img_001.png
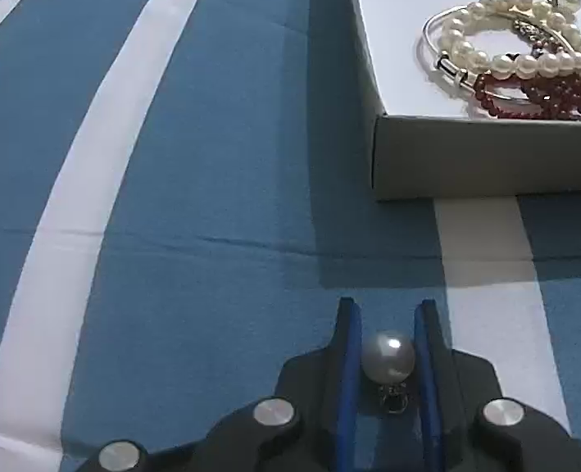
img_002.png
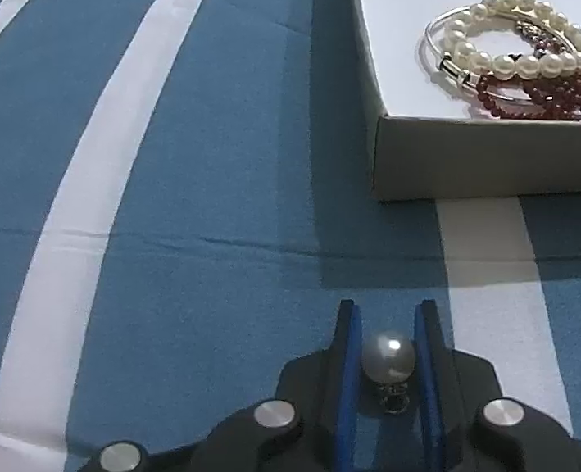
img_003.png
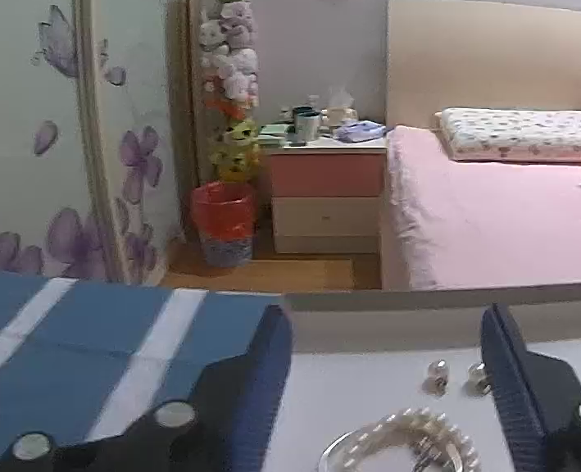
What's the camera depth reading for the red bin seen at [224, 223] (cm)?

189.1cm

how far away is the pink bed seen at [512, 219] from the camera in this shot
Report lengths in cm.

120.2cm

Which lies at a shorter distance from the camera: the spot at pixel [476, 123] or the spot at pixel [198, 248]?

the spot at pixel [476, 123]

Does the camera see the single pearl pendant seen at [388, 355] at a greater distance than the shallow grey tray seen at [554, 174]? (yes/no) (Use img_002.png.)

no

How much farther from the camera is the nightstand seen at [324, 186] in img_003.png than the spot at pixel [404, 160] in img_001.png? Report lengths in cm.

176.1cm

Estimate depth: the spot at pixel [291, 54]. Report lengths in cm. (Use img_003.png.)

204.9cm

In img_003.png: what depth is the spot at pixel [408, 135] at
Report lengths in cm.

194.4cm

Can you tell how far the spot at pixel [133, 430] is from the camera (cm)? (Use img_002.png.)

11.8cm

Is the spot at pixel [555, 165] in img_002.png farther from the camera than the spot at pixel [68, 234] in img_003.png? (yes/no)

no

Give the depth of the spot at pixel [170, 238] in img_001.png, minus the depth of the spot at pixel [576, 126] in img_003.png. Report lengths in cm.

-150.3cm

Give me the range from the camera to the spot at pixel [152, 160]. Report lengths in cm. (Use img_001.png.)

16.8cm

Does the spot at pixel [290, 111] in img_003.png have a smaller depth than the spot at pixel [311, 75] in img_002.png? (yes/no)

no

